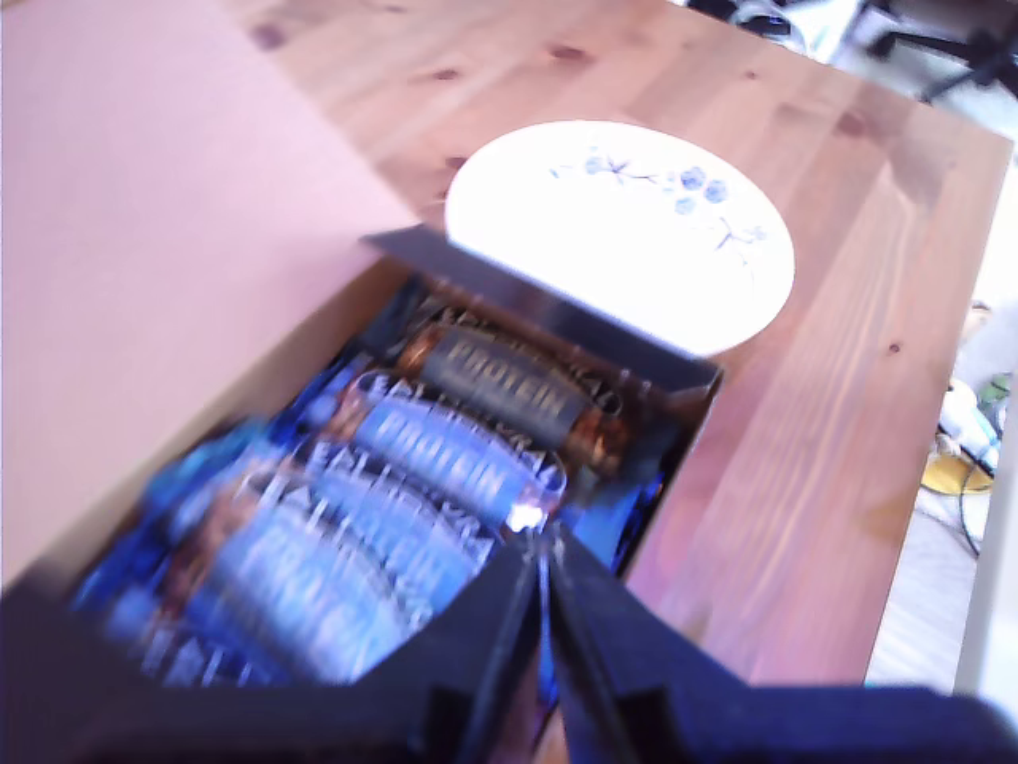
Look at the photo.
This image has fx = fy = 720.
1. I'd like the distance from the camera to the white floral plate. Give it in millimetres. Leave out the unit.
447
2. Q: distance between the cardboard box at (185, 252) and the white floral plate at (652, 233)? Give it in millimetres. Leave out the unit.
286
